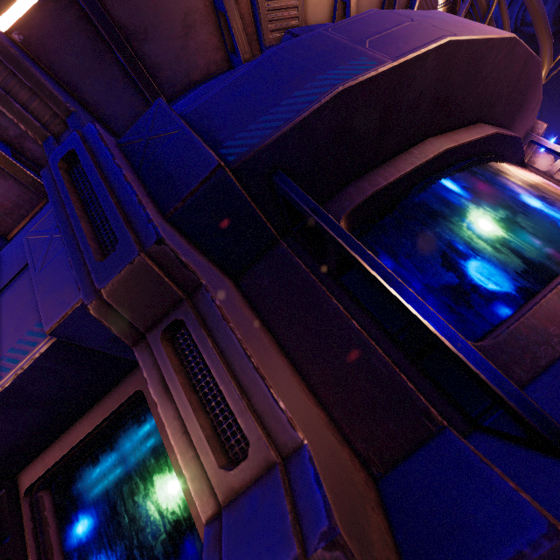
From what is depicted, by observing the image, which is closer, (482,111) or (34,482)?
(34,482)

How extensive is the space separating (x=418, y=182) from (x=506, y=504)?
1.93 metres

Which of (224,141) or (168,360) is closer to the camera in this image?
(168,360)

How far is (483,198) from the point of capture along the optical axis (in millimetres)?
1995

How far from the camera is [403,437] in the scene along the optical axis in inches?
46.2

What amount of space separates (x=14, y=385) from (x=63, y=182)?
1192mm

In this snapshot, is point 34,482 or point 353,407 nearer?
point 353,407

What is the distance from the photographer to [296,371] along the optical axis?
139 cm

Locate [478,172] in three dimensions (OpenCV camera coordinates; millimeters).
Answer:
(1546, -836, 2184)

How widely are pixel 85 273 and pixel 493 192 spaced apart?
102 inches

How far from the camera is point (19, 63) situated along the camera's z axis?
66.2 inches

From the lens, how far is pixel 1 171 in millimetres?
2090

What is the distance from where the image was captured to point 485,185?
6.82 feet

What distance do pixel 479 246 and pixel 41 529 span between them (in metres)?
3.51

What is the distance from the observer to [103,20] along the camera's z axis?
5.93 feet

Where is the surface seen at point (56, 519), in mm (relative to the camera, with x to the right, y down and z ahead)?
(-1614, 1728, 2021)

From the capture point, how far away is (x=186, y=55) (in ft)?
7.23

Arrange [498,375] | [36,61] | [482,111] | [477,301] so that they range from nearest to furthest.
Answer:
[498,375]
[477,301]
[36,61]
[482,111]

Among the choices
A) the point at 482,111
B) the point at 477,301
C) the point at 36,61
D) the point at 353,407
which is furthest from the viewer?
the point at 482,111

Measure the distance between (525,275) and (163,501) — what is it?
2.63m

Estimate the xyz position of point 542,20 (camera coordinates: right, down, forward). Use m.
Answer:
(4.87, -4.82, 5.20)

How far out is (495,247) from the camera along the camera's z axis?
1.77m

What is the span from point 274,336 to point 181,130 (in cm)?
117
